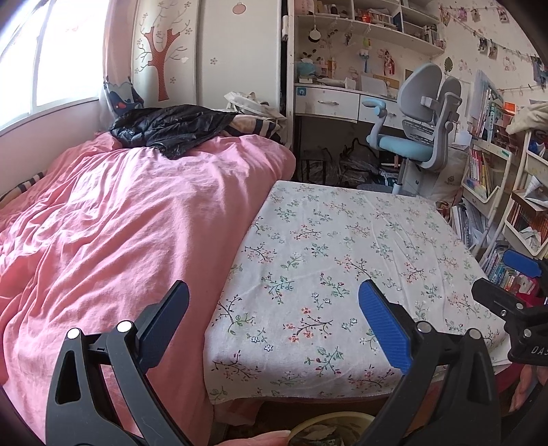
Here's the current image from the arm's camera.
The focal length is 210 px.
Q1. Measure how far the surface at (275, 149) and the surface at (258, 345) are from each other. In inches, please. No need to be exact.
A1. 27 in

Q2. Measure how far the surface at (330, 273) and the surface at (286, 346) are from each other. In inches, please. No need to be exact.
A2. 5 in

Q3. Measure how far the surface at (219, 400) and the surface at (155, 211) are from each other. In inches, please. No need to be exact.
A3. 12 in

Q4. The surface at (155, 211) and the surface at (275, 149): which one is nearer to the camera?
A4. the surface at (155, 211)

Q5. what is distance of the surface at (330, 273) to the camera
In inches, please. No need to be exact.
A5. 12 in

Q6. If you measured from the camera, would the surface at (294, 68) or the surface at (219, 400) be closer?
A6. the surface at (219, 400)

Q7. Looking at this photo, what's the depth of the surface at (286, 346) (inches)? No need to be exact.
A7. 8 in

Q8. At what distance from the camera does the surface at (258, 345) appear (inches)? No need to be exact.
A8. 8 in

